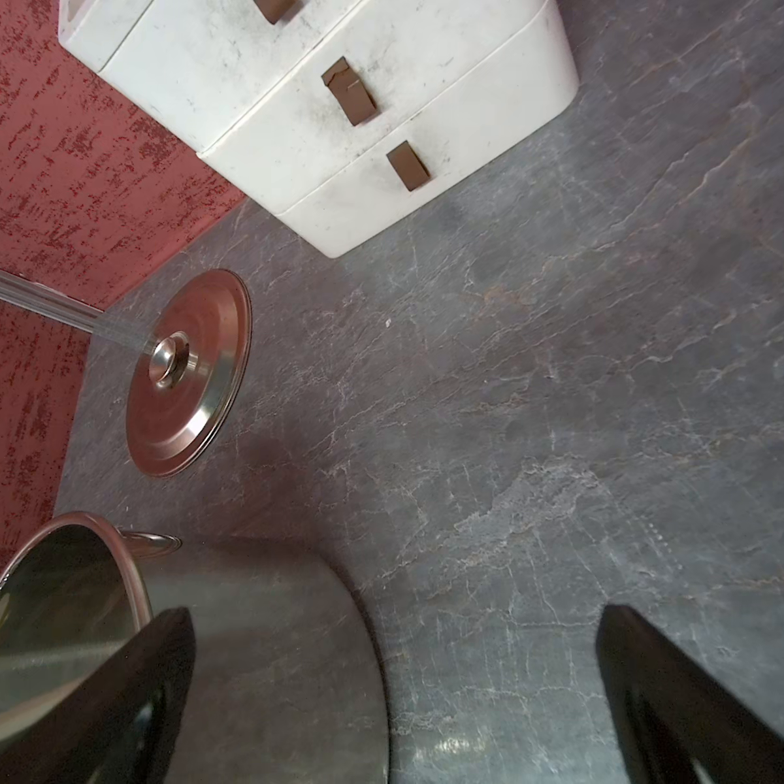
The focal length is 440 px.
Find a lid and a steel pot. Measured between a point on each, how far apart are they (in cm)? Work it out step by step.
Lid: at (185, 382), depth ~ 54.0 cm
Steel pot: at (285, 714), depth ~ 22.3 cm
Gap in the image plane ~ 25.3 cm
Depth gap = 54.0 - 22.3 = 31.7 cm
Straight-line distance = sqrt(gap in the image plane**2 + depth gap**2) = sqrt(25.3**2 + 31.7**2) = 40.6 cm
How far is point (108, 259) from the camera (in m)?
0.751
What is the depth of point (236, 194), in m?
0.652
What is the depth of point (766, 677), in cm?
19.7
